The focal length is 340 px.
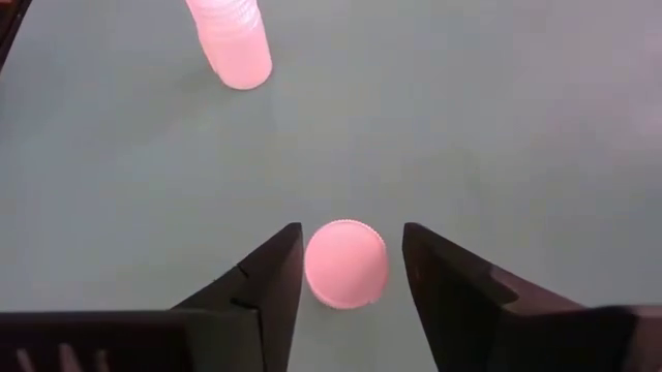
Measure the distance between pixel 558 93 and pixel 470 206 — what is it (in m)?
0.09

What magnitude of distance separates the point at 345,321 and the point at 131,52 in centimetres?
21.0

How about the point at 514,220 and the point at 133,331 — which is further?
the point at 514,220

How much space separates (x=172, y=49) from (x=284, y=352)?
20.8 centimetres

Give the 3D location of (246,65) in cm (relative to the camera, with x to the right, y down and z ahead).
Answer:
(-4.5, -6.6, 18.6)

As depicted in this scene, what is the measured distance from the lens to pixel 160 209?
0.567 feet

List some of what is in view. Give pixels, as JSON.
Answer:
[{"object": "white cap", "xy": [347, 262]}]

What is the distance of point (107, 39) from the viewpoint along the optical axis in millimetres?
222

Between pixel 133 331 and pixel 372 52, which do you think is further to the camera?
pixel 372 52

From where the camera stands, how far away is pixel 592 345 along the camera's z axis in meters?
0.04

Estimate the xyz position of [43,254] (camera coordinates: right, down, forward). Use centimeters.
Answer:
(-14.1, 3.5, 16.5)

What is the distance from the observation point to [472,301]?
68mm

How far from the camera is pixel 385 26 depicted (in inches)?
8.58

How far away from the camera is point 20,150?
190 millimetres

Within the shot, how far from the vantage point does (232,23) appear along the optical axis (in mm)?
160

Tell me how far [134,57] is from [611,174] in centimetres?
28.4

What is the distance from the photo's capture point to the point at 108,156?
18.7 centimetres

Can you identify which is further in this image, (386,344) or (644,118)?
(644,118)
